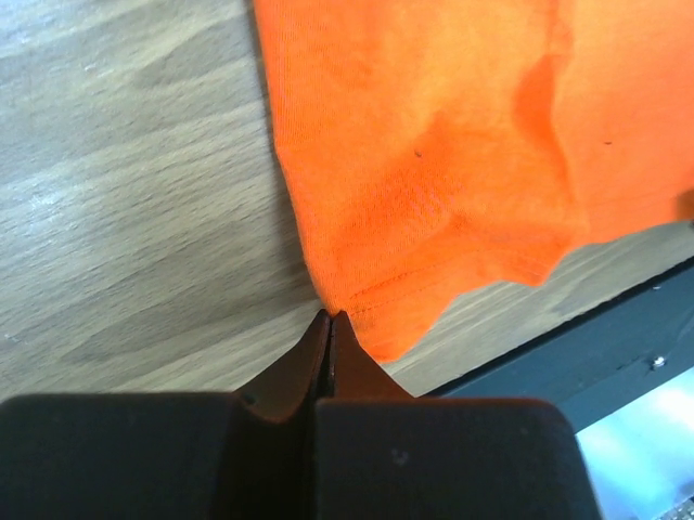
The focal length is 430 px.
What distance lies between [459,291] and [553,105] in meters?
0.081

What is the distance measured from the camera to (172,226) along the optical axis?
12.7cm

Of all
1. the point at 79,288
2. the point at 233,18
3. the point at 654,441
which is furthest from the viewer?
the point at 654,441

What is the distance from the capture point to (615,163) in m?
0.182

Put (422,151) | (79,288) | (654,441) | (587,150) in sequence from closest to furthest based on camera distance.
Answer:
(79,288)
(422,151)
(587,150)
(654,441)

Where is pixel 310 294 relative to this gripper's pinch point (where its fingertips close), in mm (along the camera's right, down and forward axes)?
(-8, -8, 10)

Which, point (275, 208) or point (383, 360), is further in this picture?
point (383, 360)

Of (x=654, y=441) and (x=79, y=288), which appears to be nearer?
(x=79, y=288)

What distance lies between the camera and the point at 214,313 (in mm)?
148

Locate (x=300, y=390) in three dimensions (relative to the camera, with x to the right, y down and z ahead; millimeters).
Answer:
(-9, 24, 80)

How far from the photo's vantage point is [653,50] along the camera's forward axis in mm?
158

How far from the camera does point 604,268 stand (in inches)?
8.80

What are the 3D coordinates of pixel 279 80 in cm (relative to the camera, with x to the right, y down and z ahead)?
(-1.9, -5.0, 11.5)

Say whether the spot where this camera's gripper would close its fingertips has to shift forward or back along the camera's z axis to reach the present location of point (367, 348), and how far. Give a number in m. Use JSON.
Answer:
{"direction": "forward", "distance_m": 0.026}

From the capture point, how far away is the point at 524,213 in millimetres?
168

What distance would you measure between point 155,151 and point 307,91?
45mm

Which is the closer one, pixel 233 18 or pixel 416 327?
pixel 233 18

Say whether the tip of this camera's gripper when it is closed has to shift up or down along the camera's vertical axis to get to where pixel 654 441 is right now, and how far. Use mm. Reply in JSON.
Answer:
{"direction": "down", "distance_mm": 152}

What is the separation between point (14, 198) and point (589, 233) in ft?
0.707

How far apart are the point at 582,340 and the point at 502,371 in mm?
58

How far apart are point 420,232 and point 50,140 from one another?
114 mm

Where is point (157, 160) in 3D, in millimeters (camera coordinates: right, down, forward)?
(-52, -29, 115)

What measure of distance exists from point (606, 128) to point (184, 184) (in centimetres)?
16.3

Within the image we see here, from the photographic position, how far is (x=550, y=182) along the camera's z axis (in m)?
0.169

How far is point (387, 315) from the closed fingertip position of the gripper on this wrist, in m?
0.030

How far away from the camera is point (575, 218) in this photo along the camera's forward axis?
0.181 metres

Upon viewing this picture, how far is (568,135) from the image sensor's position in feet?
0.544
